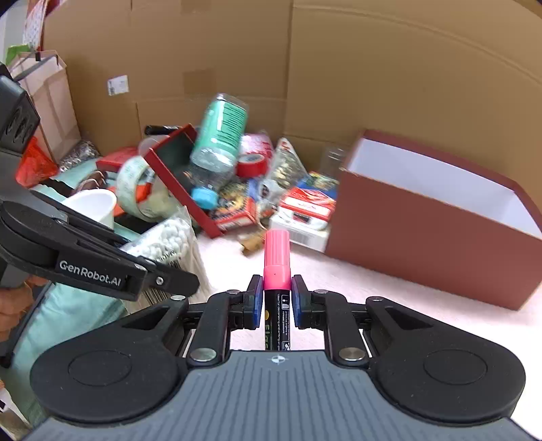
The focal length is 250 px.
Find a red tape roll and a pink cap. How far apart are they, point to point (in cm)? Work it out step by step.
Red tape roll: at (252, 164), depth ≈ 31.1 cm
Pink cap: at (277, 261), depth ≈ 13.9 cm
Gap in the image plane ≈ 10.1 cm
Depth gap = 31.1 − 13.9 = 17.2 cm
Total distance = √(gap in the image plane² + depth gap²) = √(10.1² + 17.2²) = 19.9 cm
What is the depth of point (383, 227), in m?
0.227
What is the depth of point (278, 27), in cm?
30.6
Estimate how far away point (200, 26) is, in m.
0.332
